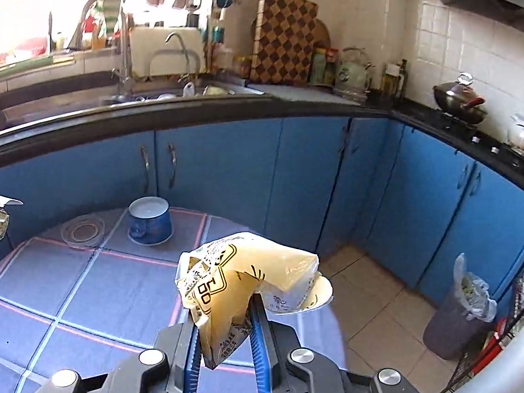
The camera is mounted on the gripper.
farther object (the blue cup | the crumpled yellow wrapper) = the blue cup
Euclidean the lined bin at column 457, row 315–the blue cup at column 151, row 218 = 1140 mm
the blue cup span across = 73 mm
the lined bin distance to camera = 810 mm
